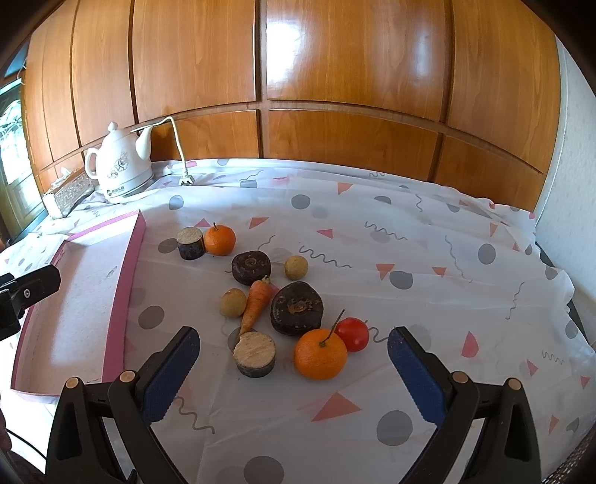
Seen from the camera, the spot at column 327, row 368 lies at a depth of 149mm.
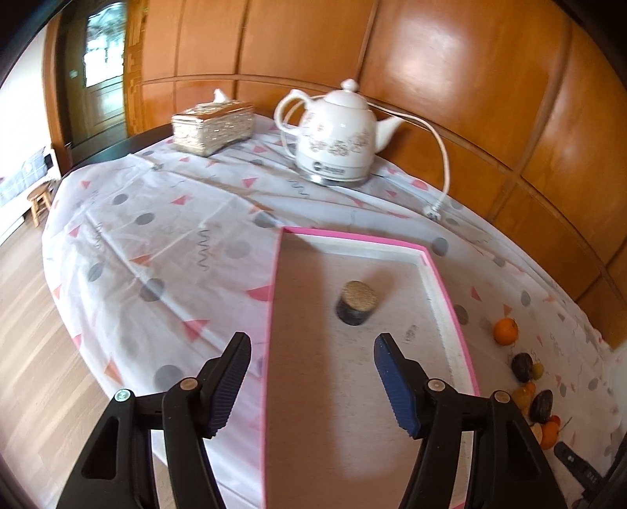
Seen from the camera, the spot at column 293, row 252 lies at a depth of 275mm.
